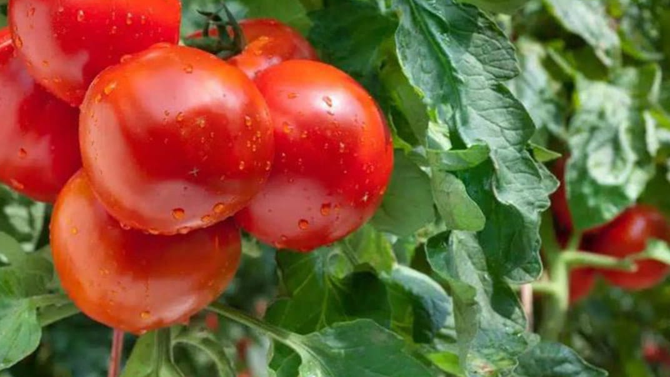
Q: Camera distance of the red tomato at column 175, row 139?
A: ~546 millimetres
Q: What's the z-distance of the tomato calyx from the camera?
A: ~627 millimetres
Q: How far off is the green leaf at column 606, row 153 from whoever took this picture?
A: ~942 millimetres
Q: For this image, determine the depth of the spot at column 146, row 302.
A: ~593 millimetres
